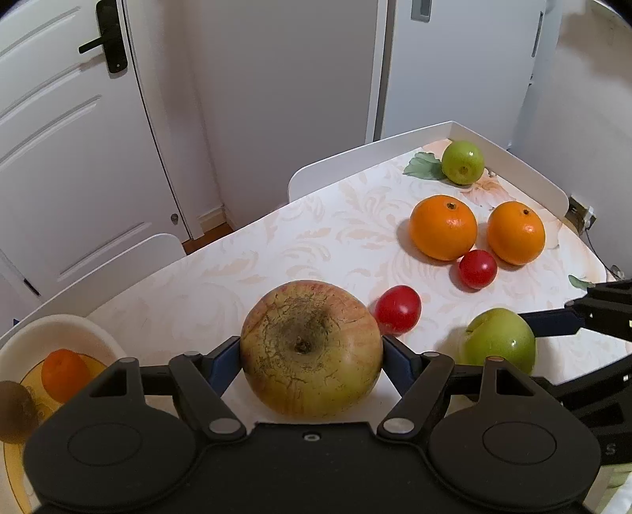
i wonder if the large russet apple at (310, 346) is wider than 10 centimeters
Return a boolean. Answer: False
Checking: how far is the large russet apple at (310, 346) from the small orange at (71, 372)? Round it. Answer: 16 centimeters.
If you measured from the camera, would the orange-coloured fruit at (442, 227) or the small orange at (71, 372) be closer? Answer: The small orange.
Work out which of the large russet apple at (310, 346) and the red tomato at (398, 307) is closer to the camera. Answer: The large russet apple.
